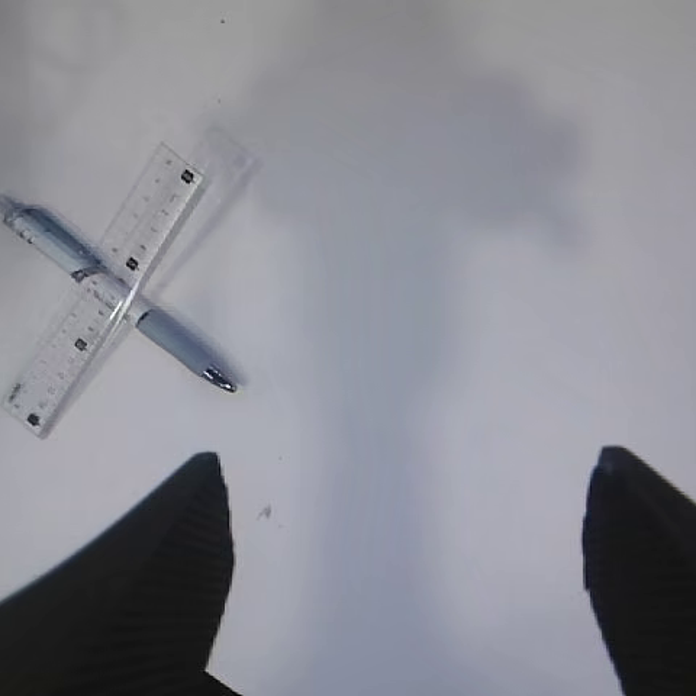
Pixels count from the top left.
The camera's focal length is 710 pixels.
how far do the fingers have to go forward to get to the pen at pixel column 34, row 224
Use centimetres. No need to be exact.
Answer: 24 centimetres.
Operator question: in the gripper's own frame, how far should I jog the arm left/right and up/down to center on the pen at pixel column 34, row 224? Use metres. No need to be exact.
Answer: Left 0.17 metres; down 0.03 metres.
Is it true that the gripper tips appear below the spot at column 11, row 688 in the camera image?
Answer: No.
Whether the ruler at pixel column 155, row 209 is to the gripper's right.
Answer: No.
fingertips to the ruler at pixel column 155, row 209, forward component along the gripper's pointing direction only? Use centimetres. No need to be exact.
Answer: 22 centimetres.
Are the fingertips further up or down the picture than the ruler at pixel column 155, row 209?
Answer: Down.
